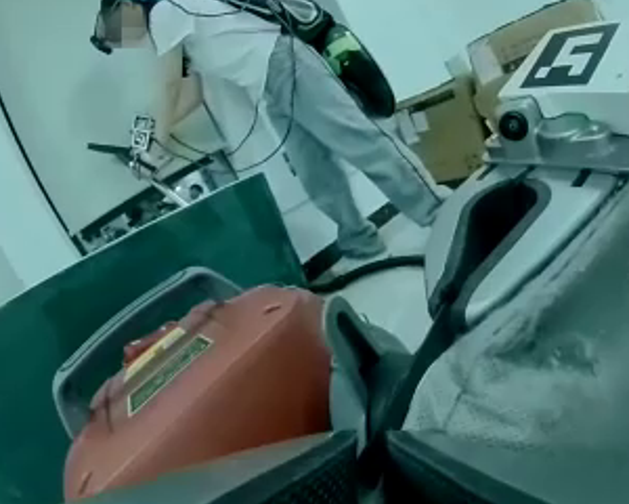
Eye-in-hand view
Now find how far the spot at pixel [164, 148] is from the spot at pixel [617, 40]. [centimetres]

around 154.0 centimetres

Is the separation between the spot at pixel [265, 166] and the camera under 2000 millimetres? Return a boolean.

true

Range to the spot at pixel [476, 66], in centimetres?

around 117.4 centimetres

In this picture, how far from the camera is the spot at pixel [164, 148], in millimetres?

around 1363 millimetres

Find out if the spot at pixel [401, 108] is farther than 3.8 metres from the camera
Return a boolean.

false

